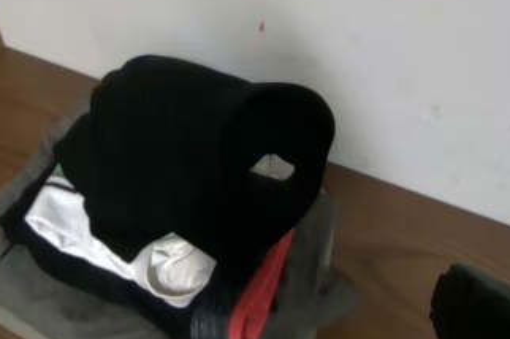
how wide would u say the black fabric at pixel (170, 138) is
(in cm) I'd put it at 22.2 centimeters.
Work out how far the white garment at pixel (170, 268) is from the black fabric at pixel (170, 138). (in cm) 10.9 centimeters
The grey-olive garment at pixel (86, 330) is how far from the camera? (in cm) About 43.2 centimeters.
